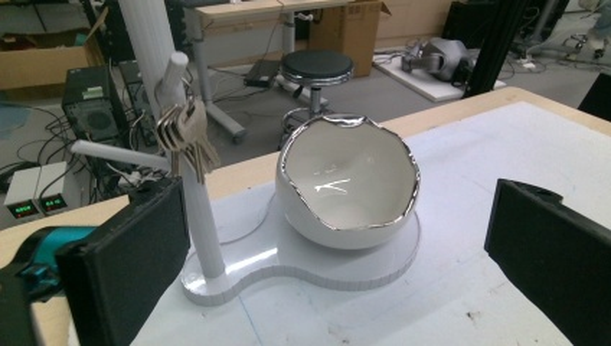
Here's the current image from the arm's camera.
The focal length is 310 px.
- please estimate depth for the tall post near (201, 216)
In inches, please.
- 9.2 inches.
